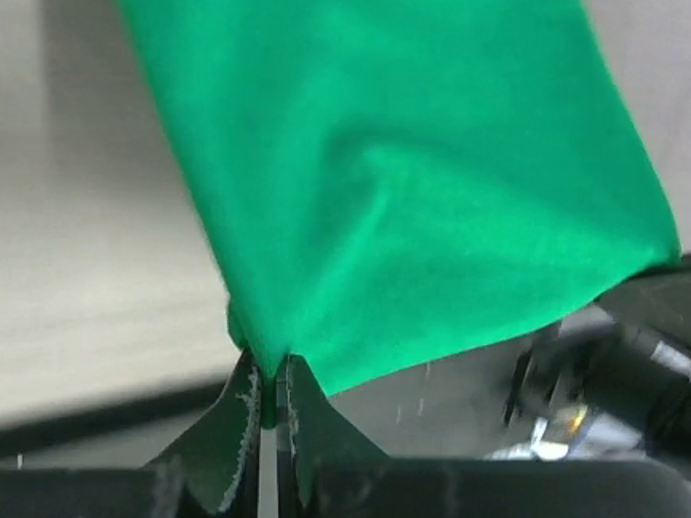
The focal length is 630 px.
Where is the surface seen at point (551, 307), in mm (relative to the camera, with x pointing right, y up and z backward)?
(70, -17, -223)

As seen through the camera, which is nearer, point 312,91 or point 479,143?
point 312,91

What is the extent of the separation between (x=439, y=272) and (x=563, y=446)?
1.220 ft

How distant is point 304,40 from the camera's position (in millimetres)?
203

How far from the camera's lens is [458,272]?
205 millimetres

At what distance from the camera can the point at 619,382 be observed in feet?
1.538

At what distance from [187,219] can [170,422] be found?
3.65 inches

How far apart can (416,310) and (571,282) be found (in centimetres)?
7.0

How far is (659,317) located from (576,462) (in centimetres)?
24.0

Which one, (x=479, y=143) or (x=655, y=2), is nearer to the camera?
(x=479, y=143)

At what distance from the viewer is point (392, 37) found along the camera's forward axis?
0.737ft

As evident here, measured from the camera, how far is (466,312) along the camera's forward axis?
0.663 feet

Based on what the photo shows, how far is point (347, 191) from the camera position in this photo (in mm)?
193

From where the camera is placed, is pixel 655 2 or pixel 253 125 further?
pixel 655 2

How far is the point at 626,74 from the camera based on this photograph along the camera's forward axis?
0.388 m

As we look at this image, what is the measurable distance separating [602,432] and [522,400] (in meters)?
0.079

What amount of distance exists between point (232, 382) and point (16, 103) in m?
0.121

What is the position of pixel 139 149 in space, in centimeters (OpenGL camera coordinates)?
(-7.1, 3.8, -21.3)

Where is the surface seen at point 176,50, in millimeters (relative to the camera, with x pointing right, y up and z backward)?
(-47, 58, -174)

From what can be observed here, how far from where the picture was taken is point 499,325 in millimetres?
209

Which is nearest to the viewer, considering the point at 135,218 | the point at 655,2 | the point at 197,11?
the point at 197,11

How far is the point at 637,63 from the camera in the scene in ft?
1.284

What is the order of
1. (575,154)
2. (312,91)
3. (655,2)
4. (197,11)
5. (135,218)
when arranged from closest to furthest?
1. (197,11)
2. (312,91)
3. (135,218)
4. (575,154)
5. (655,2)
